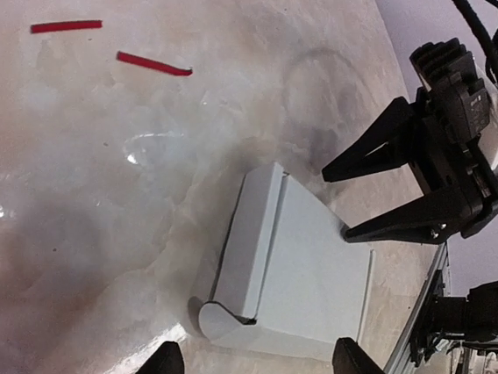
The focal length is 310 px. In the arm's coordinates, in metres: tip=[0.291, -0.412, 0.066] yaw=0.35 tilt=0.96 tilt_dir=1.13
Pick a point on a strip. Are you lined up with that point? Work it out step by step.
Strip: pixel (123, 57)
Where the gripper would land, going straight down: (169, 324)
Offset right in the picture ≈ -0.033 m
Offset up in the picture ≈ 0.124 m
Picture right, in the arm's axes = (cos(yaw), sin(yaw)) = (cos(0.35), sin(0.35)) = (0.939, 0.343)
Picture up, in the arm's axes = (-sin(yaw), cos(yaw)) = (-0.343, 0.939)
Move = offset right × picture right + offset up × picture up = -0.033 × (0.939, 0.343) + 0.124 × (-0.343, 0.939) = (-0.074, 0.105) m
New position = tip + move = (0.291, -0.412) + (-0.074, 0.105) = (0.217, -0.307) m
Distance to move = √((-0.074)² + 0.105²) = 0.128 m
Lined up (within 0.02 m)? 0.128 ≥ 0.02, so no
